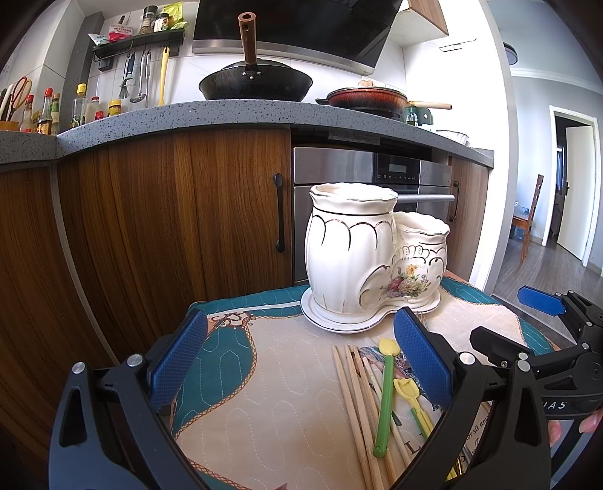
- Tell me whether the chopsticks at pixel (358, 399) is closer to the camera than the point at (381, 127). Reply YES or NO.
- YES
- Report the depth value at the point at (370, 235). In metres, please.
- 0.188 m
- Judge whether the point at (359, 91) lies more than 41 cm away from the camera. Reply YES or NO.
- YES
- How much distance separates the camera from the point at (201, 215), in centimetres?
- 38.2 cm
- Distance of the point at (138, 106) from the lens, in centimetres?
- 60.5 cm
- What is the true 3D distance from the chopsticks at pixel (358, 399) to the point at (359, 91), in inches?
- 33.0 in
